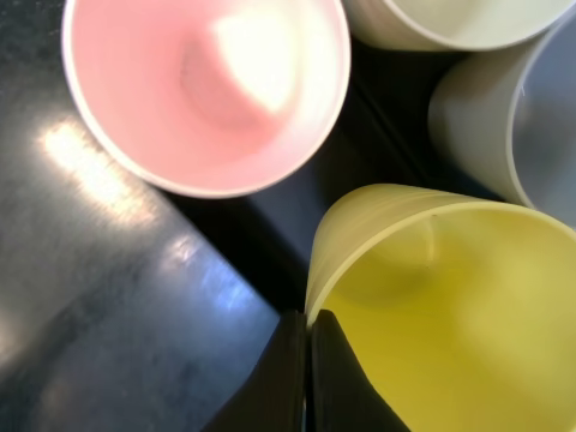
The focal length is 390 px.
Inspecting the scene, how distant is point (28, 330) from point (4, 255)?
0.043m

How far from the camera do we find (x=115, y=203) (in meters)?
0.196

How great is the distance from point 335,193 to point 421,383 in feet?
0.343

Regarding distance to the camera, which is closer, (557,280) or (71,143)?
(557,280)

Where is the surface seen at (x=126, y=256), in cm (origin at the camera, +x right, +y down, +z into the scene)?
(-8.4, 2.1, 20.1)

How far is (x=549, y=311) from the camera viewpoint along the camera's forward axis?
0.112m

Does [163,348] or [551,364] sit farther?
[163,348]

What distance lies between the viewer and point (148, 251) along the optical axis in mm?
202

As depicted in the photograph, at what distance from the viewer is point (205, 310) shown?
21.3 cm

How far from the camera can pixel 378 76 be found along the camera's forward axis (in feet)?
0.636

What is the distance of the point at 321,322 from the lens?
8.9 cm

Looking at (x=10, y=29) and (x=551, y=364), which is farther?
(x=10, y=29)

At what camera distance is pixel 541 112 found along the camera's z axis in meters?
0.176

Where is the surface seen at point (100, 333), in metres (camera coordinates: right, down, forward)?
(-0.101, 0.063, 0.208)

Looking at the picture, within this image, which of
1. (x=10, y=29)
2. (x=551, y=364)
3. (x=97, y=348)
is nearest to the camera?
(x=551, y=364)

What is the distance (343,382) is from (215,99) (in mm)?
147

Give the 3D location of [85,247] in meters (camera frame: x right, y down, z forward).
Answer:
(-0.103, 0.016, 0.197)

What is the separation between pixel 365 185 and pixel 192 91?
98mm

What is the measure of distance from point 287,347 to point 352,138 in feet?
0.468

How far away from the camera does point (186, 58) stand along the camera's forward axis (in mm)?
173

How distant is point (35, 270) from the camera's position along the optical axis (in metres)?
0.198

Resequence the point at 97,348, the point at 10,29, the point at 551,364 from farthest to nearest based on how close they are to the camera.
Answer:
the point at 97,348 → the point at 10,29 → the point at 551,364
